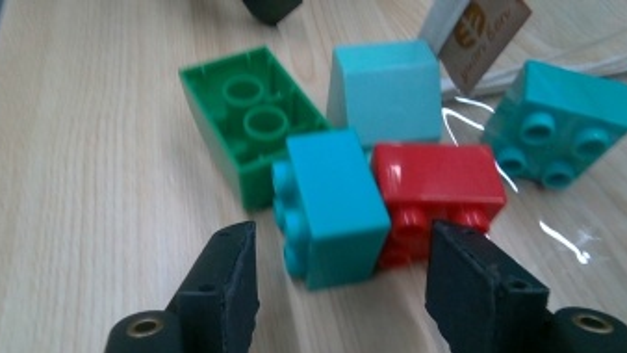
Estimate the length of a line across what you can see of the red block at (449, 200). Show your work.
Actual size ≈ 2.9 cm
Edge pixels: (386, 205), (506, 196)
Apparent size = √((506 - 386)² + (205 - 196)²) = 120 px
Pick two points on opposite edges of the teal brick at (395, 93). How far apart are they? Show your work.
Actual size ≈ 3.4 cm
Edge pixels: (330, 98), (439, 91)
Apparent size = √((439 - 330)² + (98 - 91)²) = 109 px
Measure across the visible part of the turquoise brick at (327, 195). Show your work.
Actual size ≈ 4.2 cm
Edge pixels: (315, 134), (345, 283)
Apparent size = √((345 - 315)² + (283 - 134)²) = 152 px
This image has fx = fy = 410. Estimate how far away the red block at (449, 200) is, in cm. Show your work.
Distance = focal length × actual size / apparent size = 410 × 2.9 / 120 = 9.9 cm
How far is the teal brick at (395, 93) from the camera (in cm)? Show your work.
Distance = focal length × actual size / apparent size = 410 × 3.4 / 109 = 12.8 cm
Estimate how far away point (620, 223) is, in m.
0.13
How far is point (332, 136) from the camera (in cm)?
10.7
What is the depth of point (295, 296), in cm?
11.7
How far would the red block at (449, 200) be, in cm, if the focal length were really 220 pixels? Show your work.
Distance = focal length × actual size / apparent size = 220 × 2.9 / 120 = 5.3 cm
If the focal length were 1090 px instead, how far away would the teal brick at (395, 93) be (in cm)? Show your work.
Distance = focal length × actual size / apparent size = 1090 × 3.4 / 109 = 34.0 cm
